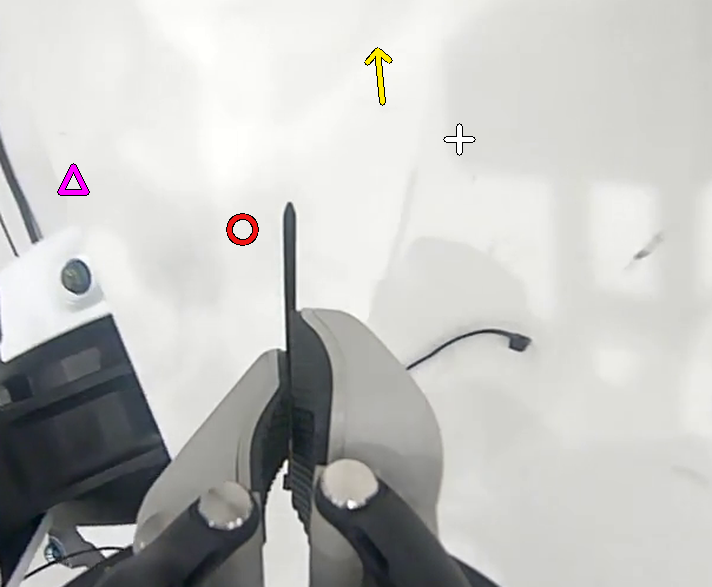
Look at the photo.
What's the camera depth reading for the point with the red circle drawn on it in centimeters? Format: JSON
{"answer_cm": 19.6}

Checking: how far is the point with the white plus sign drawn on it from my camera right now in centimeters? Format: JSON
{"answer_cm": 15.9}

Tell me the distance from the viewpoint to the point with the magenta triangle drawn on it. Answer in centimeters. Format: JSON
{"answer_cm": 22.7}

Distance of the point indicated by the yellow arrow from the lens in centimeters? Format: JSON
{"answer_cm": 16.3}

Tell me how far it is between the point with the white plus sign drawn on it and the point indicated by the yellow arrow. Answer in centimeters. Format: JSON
{"answer_cm": 3.4}

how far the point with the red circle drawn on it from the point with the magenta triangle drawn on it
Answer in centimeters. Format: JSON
{"answer_cm": 8.8}

